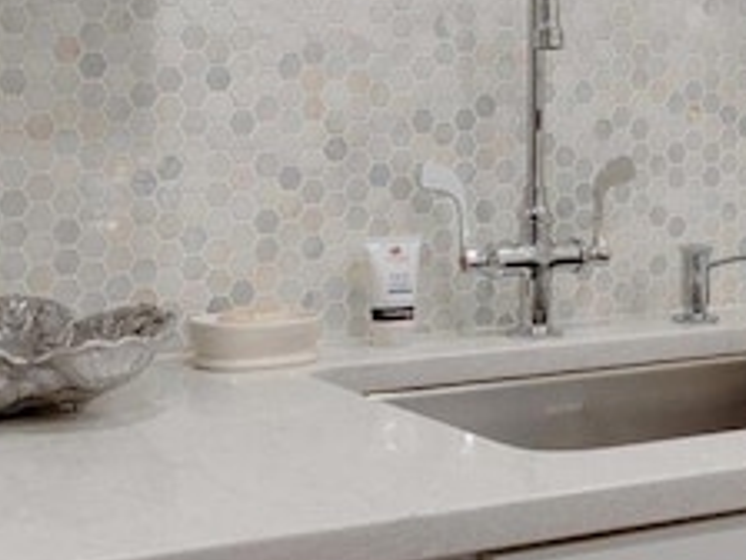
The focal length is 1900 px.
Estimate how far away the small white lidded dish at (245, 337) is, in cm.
183.4
